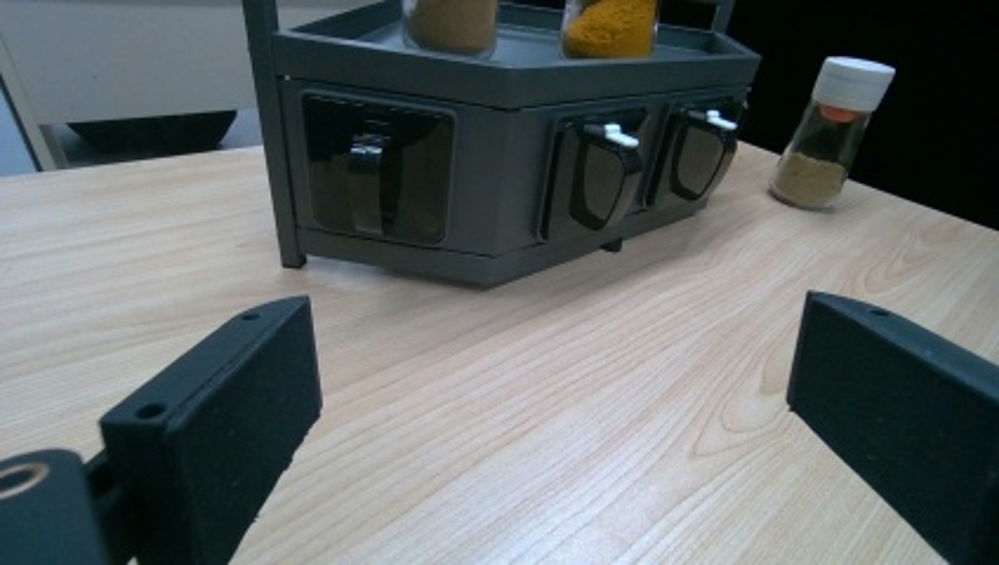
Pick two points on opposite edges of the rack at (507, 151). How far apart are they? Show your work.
Physical span ≈ 35.8 cm
Opposite edges: (265, 143), (736, 143)
Apparent span = 736 - 265 = 471 px
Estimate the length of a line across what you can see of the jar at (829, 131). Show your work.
Physical span ≈ 6.0 cm
Opposite edges: (802, 118), (855, 143)
Apparent span = √((855 - 802)² + (143 - 118)²) = 59 px
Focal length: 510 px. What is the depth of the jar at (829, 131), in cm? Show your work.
Depth = focal length × physical span / apparent span = 510 × 6.0 / 59 = 51.9 cm
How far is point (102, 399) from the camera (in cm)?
26.3
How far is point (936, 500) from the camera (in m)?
0.072
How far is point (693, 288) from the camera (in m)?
0.420
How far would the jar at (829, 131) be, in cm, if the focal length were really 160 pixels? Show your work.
Depth = focal length × physical span / apparent span = 160 × 6.0 / 59 = 16.3 cm
